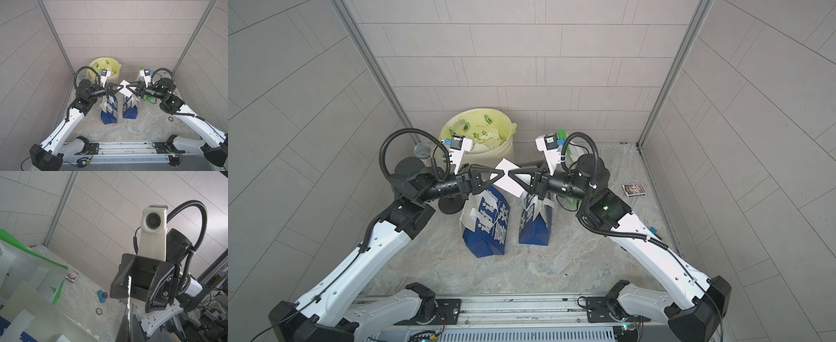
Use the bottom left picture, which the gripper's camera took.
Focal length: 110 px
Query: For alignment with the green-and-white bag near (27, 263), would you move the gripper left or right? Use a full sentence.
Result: Measured against the claw, the green-and-white bag near (27, 263) lies left.
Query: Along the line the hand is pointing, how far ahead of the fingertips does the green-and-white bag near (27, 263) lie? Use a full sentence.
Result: In the gripper's forward direction, the gap from the tips to the green-and-white bag near (27, 263) measures 0.206 metres.
